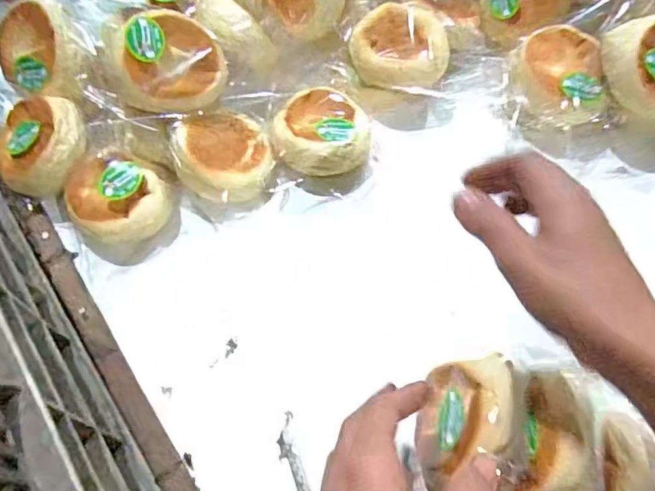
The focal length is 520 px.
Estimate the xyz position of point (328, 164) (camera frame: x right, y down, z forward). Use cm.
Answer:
(0.1, -7.4, 47.4)

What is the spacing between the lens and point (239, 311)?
1.449 feet

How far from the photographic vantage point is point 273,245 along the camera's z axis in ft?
1.546

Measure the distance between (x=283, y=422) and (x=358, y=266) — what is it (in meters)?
0.145

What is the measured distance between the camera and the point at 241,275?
18.14 inches

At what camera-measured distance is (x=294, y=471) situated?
37.9cm

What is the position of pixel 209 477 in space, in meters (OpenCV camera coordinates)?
(-0.085, 0.167, 0.380)

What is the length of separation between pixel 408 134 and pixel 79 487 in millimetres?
407

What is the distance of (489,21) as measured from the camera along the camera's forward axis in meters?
0.540

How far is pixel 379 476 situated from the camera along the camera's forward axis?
0.767ft

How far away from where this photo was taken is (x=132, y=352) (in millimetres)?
429

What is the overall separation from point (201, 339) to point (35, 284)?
155 millimetres

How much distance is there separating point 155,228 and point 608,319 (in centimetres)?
37.5

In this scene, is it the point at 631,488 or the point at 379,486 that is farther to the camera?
the point at 631,488

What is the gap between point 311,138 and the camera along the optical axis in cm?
47.2

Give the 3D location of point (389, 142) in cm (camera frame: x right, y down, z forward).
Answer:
(6.2, -10.4, 52.0)

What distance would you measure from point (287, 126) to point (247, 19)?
0.349 ft

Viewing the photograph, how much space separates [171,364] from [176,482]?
0.289ft

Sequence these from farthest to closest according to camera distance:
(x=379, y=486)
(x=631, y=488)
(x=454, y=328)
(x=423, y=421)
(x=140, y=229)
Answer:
1. (x=140, y=229)
2. (x=454, y=328)
3. (x=423, y=421)
4. (x=631, y=488)
5. (x=379, y=486)

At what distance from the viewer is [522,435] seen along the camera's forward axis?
0.310m

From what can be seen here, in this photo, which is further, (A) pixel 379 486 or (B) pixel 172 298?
(B) pixel 172 298

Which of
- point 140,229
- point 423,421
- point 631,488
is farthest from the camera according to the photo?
point 140,229

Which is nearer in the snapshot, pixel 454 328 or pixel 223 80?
pixel 454 328
